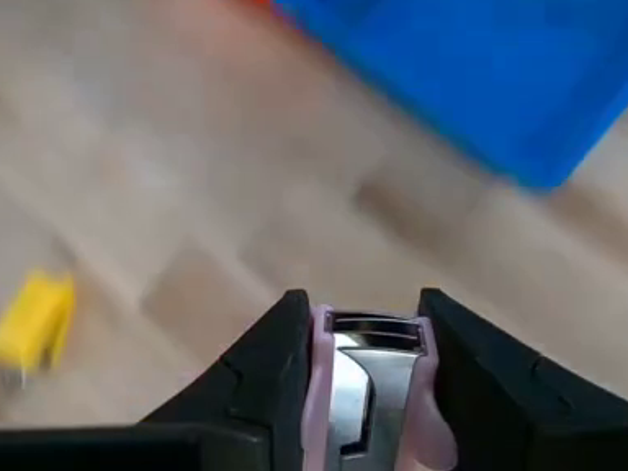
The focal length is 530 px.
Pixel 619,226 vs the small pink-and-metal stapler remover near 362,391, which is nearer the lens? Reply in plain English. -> The small pink-and-metal stapler remover near 362,391, by the look of it.
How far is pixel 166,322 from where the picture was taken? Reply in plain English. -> Looks like 23.0 cm.
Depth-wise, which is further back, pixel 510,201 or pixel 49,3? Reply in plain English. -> It would be pixel 49,3.
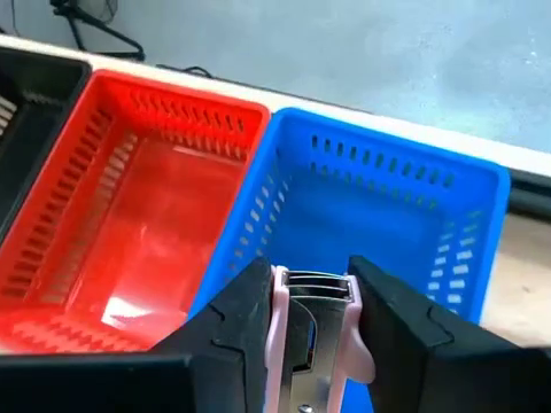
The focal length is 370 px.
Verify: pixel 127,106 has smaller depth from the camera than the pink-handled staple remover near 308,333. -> No
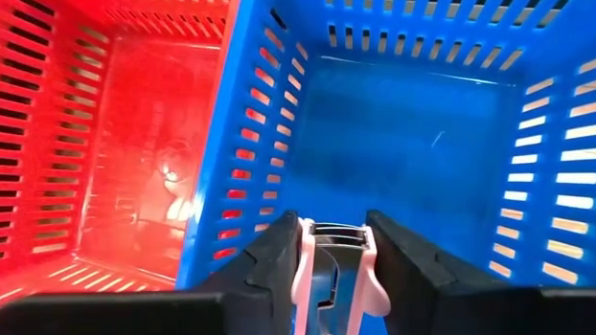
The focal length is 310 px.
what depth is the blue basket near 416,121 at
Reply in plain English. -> Approximately 13.2 cm.
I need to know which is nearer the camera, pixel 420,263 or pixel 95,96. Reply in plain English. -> Closer: pixel 420,263
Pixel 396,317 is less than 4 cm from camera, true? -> No
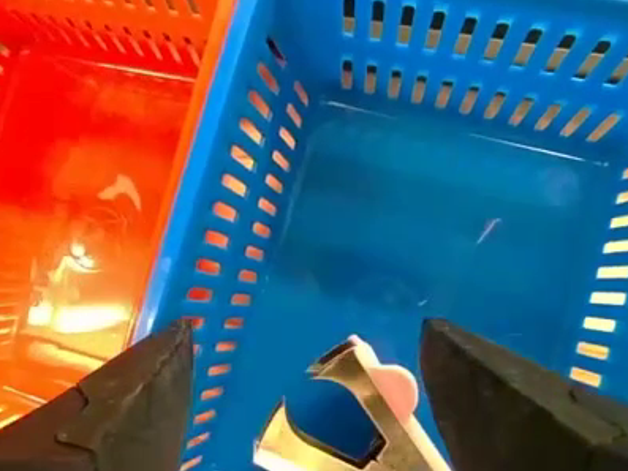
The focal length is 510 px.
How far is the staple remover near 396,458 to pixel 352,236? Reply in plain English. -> 6.4 cm
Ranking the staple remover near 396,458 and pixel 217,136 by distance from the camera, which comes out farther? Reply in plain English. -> The staple remover near 396,458.
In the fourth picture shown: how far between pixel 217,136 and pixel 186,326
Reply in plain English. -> Close to 4.2 cm.
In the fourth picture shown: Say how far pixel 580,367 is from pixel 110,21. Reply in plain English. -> Looks like 17.0 cm.
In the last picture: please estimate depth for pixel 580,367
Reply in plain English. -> About 14.4 cm from the camera.
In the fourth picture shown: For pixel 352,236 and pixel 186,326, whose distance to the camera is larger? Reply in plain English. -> pixel 352,236
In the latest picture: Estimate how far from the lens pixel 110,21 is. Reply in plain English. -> Close to 15.5 cm.
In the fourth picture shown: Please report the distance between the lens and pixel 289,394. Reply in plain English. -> Approximately 15.3 cm.
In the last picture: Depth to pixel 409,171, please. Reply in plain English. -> That's 15.9 cm.
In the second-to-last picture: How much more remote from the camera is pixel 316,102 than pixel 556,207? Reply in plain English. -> 4.7 cm more distance.
